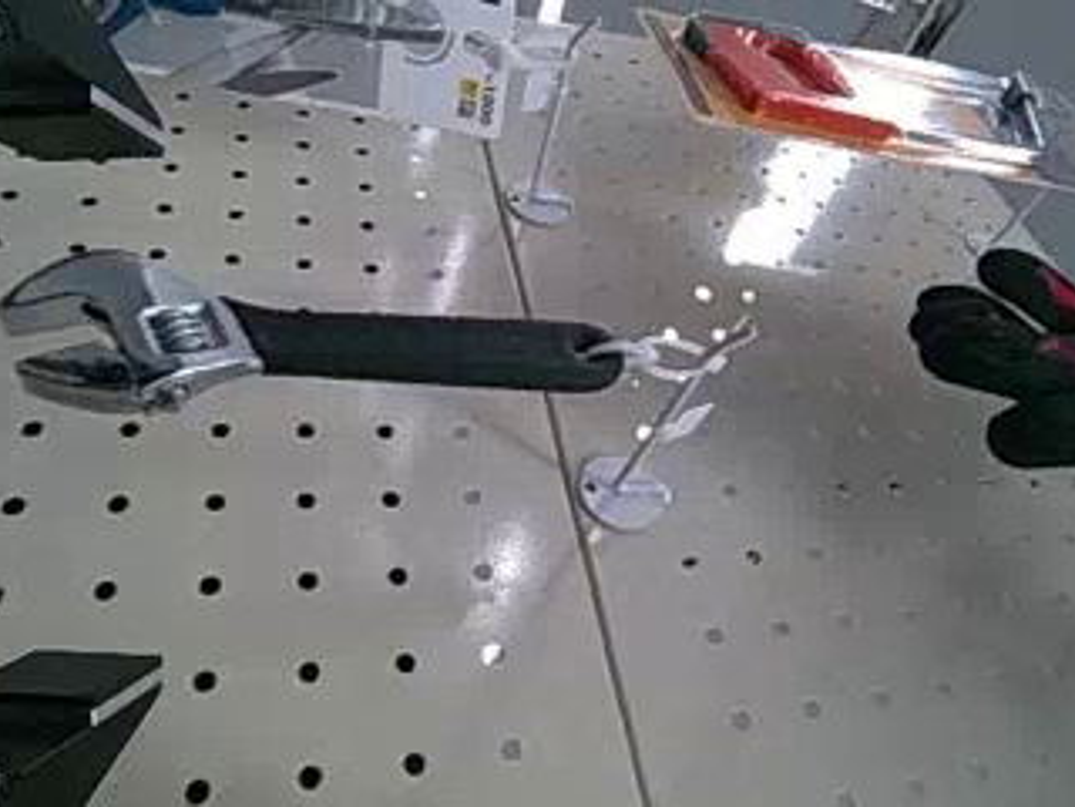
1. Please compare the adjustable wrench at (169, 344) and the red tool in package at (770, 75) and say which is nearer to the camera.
The adjustable wrench
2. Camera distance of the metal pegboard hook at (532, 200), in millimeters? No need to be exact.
379 millimetres
